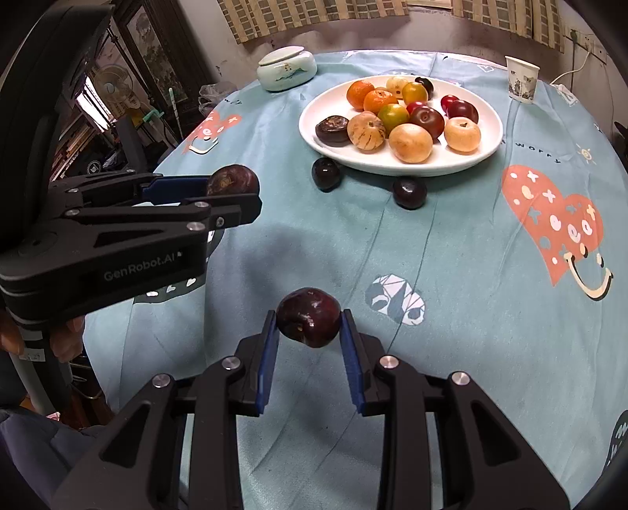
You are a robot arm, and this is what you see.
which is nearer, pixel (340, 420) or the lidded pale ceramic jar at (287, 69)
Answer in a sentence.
Pixel (340, 420) is nearer the lens.
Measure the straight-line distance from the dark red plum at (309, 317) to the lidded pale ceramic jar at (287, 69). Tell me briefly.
About 501 mm apart.
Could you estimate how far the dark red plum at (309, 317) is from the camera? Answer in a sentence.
The dark red plum at (309, 317) sits about 115 mm away.
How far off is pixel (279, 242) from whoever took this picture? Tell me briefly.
Estimated at 224 mm.
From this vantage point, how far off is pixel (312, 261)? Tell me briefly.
204 mm from the camera.
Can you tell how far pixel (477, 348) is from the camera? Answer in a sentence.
It's about 130 mm away.
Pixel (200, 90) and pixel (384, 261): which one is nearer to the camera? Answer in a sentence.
Pixel (384, 261) is in front.
